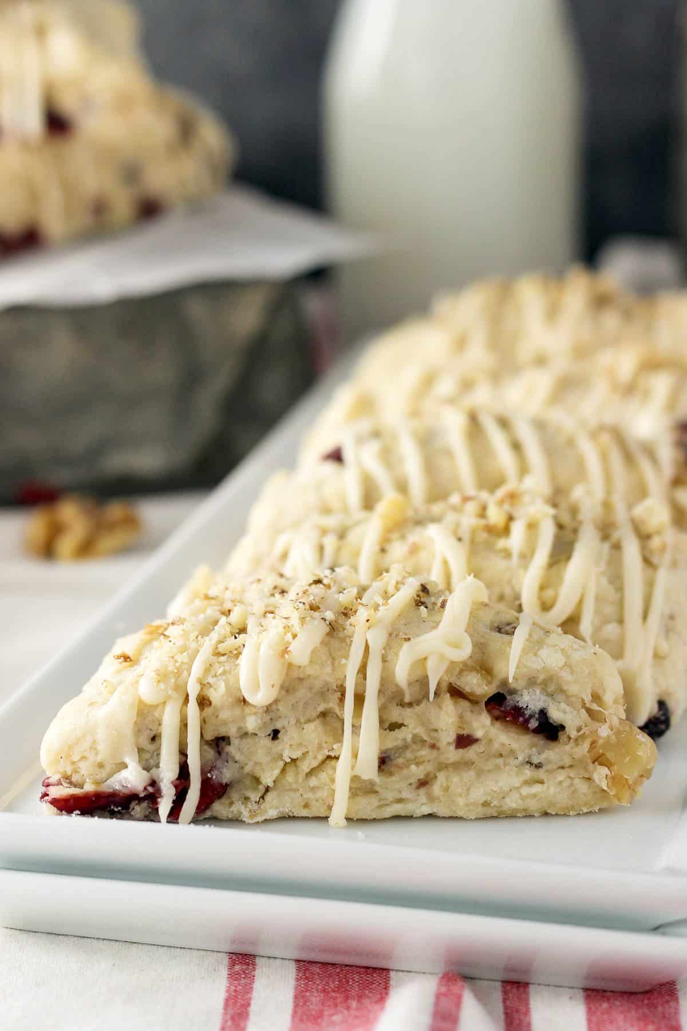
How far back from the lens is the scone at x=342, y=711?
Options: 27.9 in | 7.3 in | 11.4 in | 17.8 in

11.4 in

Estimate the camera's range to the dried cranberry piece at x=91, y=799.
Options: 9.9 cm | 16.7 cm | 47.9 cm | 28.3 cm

28.3 cm

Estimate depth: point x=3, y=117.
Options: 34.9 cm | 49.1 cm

49.1 cm

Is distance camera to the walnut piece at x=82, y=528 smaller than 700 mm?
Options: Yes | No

Yes

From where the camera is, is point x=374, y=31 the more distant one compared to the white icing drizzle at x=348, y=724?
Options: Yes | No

Yes

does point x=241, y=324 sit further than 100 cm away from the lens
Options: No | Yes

No

